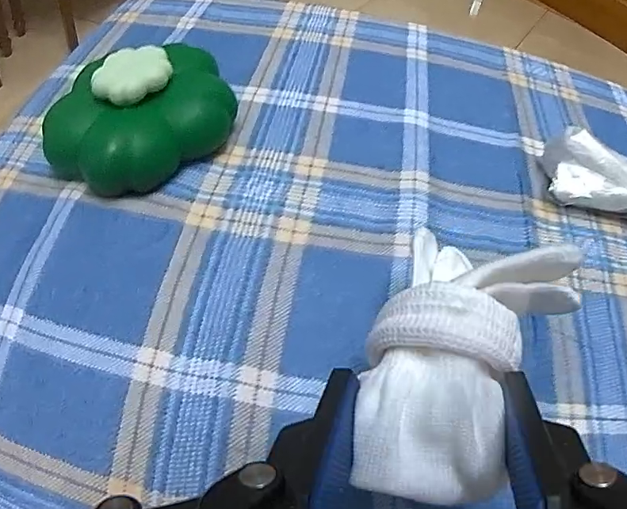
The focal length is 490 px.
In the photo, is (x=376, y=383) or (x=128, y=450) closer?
(x=376, y=383)

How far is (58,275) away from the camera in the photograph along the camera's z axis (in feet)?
0.589

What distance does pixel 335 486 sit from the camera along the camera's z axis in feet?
0.279

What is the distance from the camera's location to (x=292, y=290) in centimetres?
18.2

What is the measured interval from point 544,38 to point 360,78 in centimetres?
157.9

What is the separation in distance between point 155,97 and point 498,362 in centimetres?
17.8

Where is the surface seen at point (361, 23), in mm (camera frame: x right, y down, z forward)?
(25, -156, 303)

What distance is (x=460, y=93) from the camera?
0.263 metres

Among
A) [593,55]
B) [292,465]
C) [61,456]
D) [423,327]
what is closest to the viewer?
[292,465]

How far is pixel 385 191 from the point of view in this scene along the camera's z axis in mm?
213

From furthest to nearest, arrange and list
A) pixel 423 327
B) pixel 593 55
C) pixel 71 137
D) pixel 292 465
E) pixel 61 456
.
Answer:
pixel 593 55
pixel 71 137
pixel 61 456
pixel 423 327
pixel 292 465

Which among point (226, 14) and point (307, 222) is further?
point (226, 14)

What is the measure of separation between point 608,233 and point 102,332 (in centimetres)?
23.0

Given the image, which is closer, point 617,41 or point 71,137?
point 71,137

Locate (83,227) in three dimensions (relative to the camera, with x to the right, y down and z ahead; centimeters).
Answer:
(-10.0, -1.1, 19.3)

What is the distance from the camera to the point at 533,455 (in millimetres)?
75

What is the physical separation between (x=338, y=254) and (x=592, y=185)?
126 millimetres

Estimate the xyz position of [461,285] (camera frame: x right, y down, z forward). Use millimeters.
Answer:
(36, 8, 115)

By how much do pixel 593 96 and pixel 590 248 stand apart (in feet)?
0.479

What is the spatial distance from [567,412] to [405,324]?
9.3cm

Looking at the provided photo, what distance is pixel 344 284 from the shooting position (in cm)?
18.4

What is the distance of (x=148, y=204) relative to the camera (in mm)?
202

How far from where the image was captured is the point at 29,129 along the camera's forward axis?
227 mm
